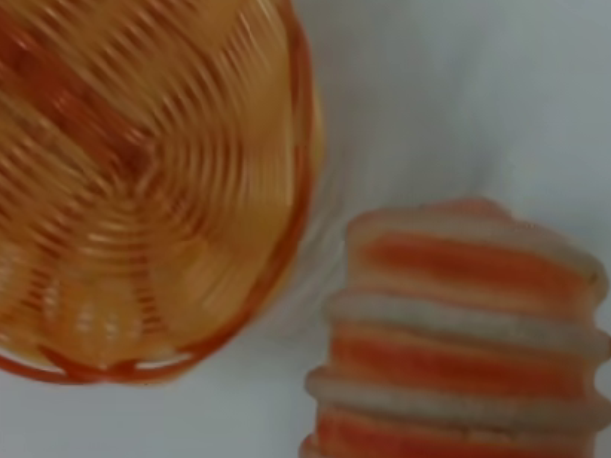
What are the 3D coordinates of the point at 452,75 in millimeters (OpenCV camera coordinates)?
(38, -40, 236)

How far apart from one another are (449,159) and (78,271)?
3.92 inches

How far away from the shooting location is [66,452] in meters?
0.243

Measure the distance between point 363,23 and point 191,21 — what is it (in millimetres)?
46

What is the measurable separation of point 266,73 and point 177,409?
93mm

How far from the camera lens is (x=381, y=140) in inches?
9.35

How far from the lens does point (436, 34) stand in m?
0.238

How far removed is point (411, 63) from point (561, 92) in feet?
0.126

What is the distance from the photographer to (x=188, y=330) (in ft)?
0.669

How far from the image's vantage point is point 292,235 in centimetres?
19.5

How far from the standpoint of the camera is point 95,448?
0.242 m

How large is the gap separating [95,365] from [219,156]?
59 millimetres

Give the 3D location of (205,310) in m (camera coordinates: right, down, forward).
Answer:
(-0.023, 0.019, 0.207)

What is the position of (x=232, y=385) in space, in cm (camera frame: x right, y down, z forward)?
(-1.9, 4.1, 23.8)

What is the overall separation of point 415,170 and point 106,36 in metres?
0.088

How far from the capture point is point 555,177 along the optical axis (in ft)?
0.756

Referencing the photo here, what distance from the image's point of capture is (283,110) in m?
0.202

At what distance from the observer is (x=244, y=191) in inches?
8.62
